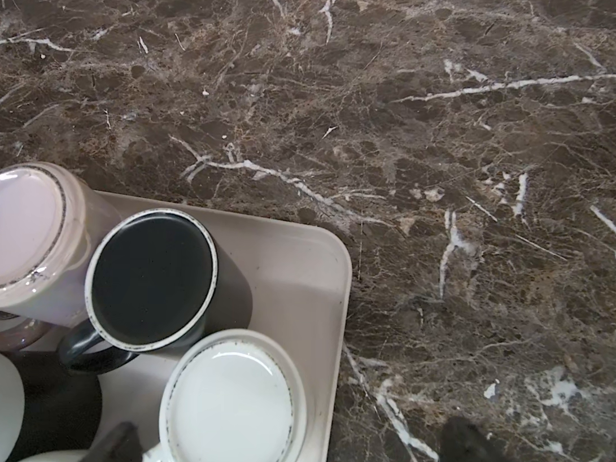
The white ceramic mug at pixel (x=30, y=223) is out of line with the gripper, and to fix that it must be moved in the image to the right.
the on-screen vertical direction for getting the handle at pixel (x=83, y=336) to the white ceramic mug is up
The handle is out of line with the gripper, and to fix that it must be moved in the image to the right.
